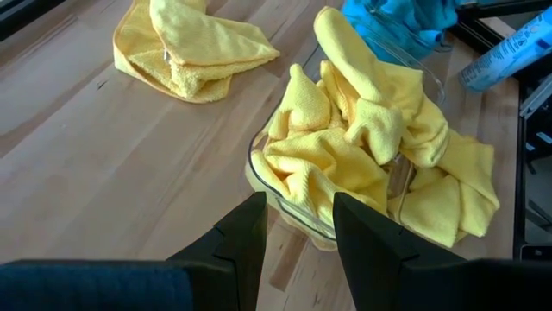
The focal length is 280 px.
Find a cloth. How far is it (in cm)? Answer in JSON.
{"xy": [216, 47], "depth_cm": 36.9}
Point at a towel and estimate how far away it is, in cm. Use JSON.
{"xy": [359, 117], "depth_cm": 25.3}
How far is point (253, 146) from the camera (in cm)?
35.0
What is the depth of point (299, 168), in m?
0.224
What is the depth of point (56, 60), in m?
0.314
